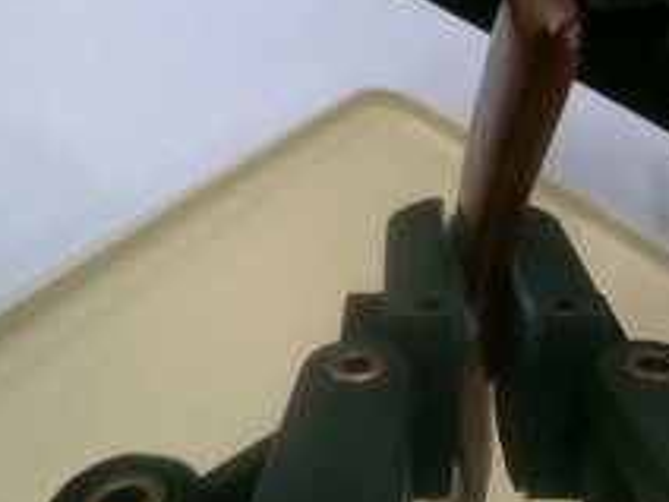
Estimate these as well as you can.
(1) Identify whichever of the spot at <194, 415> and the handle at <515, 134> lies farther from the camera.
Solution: the spot at <194, 415>
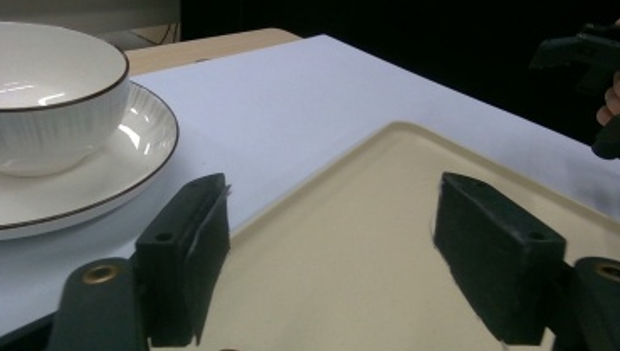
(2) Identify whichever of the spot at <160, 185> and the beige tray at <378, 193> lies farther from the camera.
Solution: the beige tray at <378, 193>
